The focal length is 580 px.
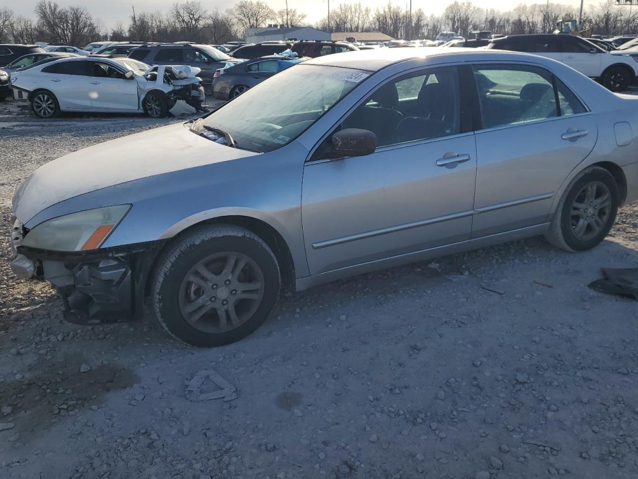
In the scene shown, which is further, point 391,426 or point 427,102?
point 427,102

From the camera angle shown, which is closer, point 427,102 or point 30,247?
point 30,247

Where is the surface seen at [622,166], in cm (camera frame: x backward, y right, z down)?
(-466, 249, -60)

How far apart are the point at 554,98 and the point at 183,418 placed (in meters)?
3.58

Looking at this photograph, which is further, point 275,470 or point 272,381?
point 272,381

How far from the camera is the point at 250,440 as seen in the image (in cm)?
278

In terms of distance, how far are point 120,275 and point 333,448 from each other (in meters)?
1.50

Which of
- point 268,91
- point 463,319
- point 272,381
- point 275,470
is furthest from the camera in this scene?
point 268,91

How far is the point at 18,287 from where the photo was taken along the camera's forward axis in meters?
4.43

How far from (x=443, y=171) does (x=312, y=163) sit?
95 cm

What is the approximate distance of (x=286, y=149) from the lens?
3.60 meters

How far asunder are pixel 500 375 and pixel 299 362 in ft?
3.75

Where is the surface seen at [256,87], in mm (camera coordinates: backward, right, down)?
(-4758, -513, -1254)

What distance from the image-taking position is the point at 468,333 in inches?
144

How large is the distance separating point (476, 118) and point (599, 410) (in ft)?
6.99

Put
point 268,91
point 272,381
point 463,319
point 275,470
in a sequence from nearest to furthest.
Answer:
point 275,470 → point 272,381 → point 463,319 → point 268,91

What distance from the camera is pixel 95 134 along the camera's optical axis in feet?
39.4

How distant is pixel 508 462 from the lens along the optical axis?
2.57 metres

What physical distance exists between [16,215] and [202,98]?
39.4 ft

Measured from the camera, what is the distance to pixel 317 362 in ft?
11.2

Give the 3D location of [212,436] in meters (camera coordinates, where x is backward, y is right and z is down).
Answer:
(-2.81, -0.51, 0.94)

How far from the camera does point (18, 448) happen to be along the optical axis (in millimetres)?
2766

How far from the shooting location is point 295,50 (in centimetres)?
2041
